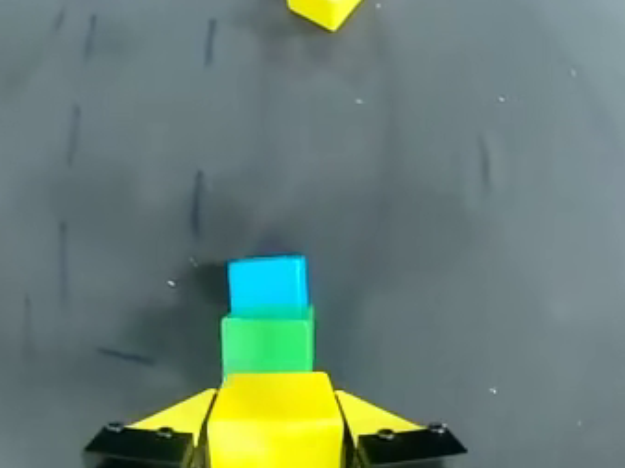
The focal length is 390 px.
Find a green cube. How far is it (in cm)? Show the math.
Position in the image: (254, 343)
Edges: (222, 345), (313, 339)
Span in pixels = sqrt((313 - 222)**2 + (345 - 339)**2) = 91 px
Physical span ~ 3.1 cm
Distance = focal length * physical span / span in pixels = 390 * 3.1 / 91 = 13.3 cm
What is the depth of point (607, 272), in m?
0.161
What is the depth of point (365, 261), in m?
0.182
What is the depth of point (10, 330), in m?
0.215
